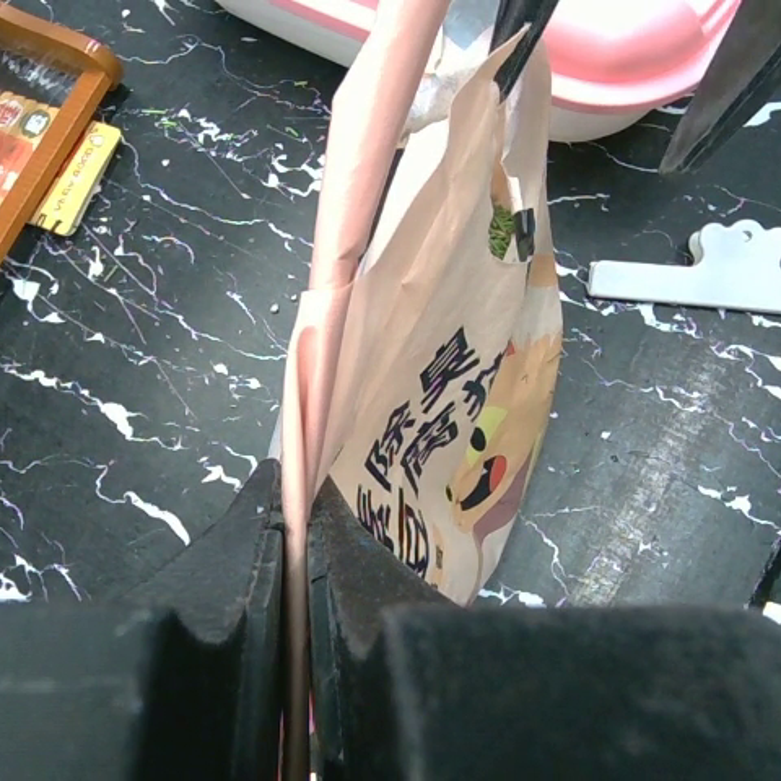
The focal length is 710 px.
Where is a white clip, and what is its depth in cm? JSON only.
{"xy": [733, 277], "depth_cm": 37.8}
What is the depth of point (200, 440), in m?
0.410
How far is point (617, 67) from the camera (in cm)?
32.7
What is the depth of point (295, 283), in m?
0.423
